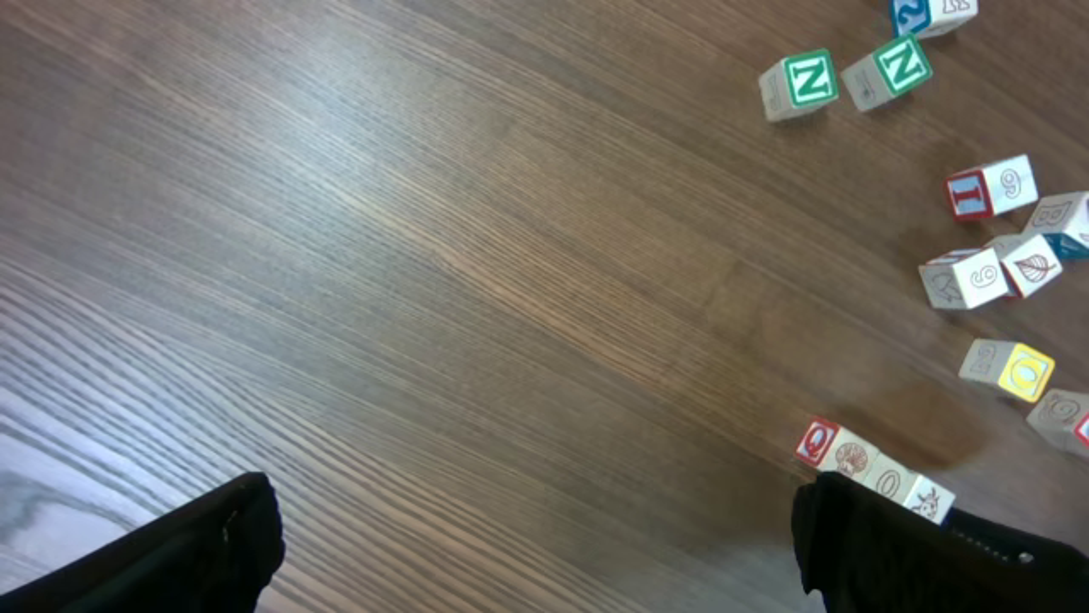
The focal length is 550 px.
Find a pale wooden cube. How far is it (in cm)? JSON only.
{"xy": [962, 274], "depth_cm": 33.3}
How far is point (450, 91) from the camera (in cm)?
33.4
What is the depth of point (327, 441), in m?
0.334
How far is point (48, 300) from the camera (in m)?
0.318
